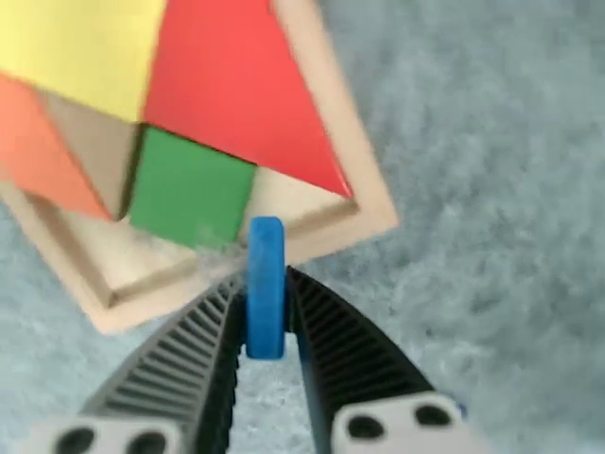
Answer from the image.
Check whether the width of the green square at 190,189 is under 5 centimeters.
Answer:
Yes
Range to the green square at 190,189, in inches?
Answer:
It's about 5.4 inches away.
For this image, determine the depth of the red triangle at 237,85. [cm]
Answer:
About 12.4 centimeters.
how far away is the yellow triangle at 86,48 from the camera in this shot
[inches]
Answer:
Estimated at 5.0 inches.
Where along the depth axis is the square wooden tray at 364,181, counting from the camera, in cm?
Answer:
Estimated at 13.1 centimeters.
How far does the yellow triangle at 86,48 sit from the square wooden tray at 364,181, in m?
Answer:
Around 0.091 meters, point to point.
